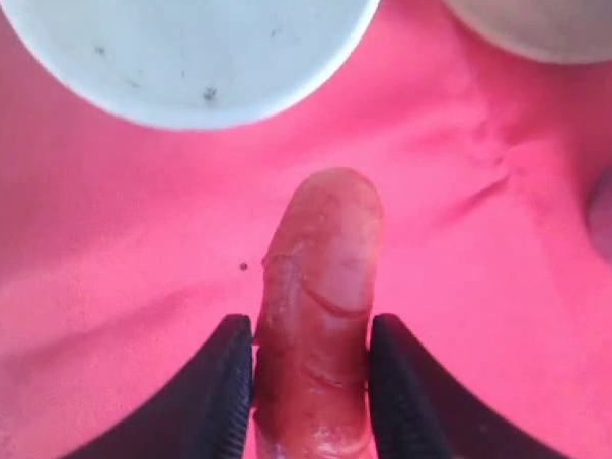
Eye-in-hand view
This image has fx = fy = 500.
[request] Which has the larger depth value, point (x=180, y=408) or point (x=249, y=232)? Answer in a sentence.
[reply] From the camera's viewpoint, the farther of point (x=180, y=408) and point (x=249, y=232) is point (x=249, y=232).
[request] Which has the larger depth value, point (x=257, y=116) or point (x=77, y=255)? Answer in a sentence.
[reply] From the camera's viewpoint, the farther of point (x=257, y=116) and point (x=77, y=255) is point (x=77, y=255).
[request] Report the depth value at point (x=569, y=179). Roughly is fine. Answer in a sentence.
[reply] The distance from the camera to point (x=569, y=179) is 22cm.
[request] what depth is point (x=501, y=254) at
Roughly is fine. Answer in a sentence.
[reply] From the look of it, point (x=501, y=254) is 22cm from the camera.
[request] Let me know the depth of point (x=82, y=145). Roughly is fine. Answer in a sentence.
[reply] From the viewpoint of this photo, point (x=82, y=145) is 21cm away.
[request] Now find how far point (x=249, y=232) is from point (x=257, y=116). Roughly is fine. Answer in a sentence.
[reply] Point (x=257, y=116) and point (x=249, y=232) sit about 6cm from each other.
[request] what's the real distance point (x=180, y=408) to point (x=82, y=145)
Roughly is fine. Answer in a sentence.
[reply] The direct distance between point (x=180, y=408) and point (x=82, y=145) works out to 16cm.
